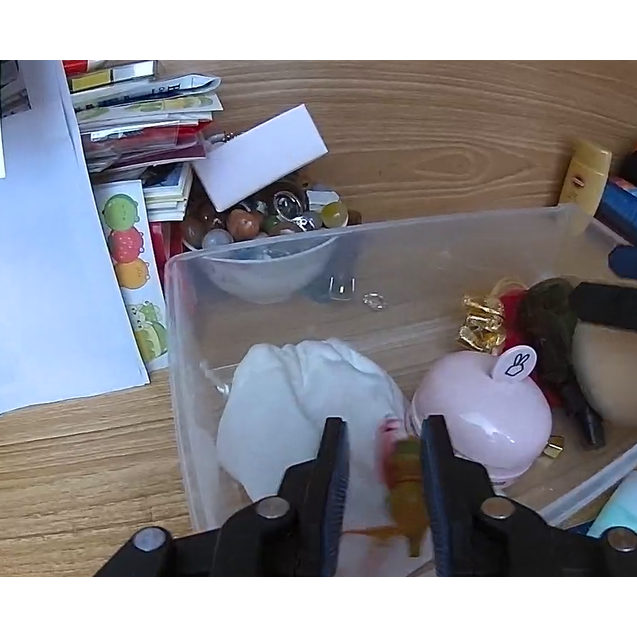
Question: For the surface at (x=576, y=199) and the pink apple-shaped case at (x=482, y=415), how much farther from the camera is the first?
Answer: 19.5 centimeters

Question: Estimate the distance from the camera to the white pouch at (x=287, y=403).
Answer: 13.6 centimeters

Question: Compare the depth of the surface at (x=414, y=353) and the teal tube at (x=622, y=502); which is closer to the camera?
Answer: the teal tube at (x=622, y=502)

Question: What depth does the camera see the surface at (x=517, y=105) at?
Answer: 30.3 centimeters

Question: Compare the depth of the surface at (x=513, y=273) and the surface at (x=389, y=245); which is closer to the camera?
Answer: the surface at (x=389, y=245)

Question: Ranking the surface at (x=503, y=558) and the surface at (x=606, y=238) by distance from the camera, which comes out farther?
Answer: the surface at (x=606, y=238)

